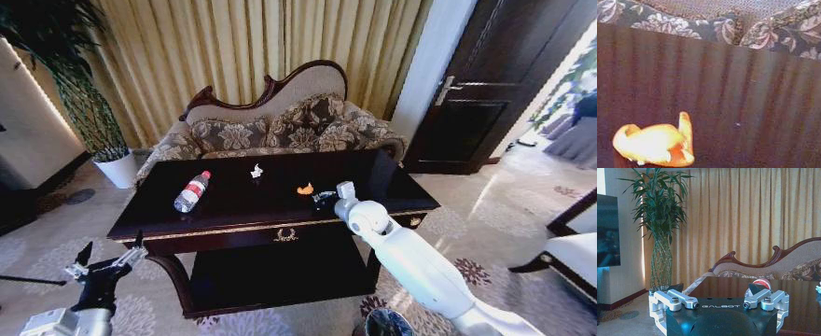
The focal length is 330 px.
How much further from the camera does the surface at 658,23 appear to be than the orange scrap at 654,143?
49.7 inches.
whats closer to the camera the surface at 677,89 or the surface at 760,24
The surface at 677,89.
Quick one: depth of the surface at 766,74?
16.2 inches.
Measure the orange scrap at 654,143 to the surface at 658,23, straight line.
51.7 inches.
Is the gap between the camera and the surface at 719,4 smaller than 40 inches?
No.
